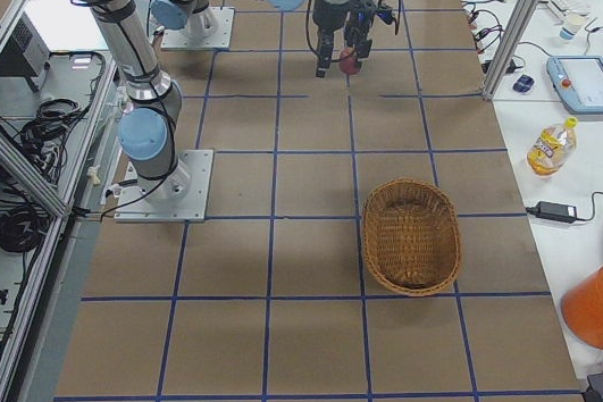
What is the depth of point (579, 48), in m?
1.651
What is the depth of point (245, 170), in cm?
126.3
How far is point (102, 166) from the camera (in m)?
2.279
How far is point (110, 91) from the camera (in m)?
2.408
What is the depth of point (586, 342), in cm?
106.7
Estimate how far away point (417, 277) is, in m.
1.069
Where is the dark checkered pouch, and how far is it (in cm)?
(524, 83), 152.0 cm
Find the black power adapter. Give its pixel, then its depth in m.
(562, 211), 1.254 m
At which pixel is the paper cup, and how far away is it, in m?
(568, 31), 1.653 m
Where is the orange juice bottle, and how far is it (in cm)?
(553, 148), 126.2 cm
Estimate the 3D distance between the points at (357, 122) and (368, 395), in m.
0.835
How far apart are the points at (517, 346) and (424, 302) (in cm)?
23.5
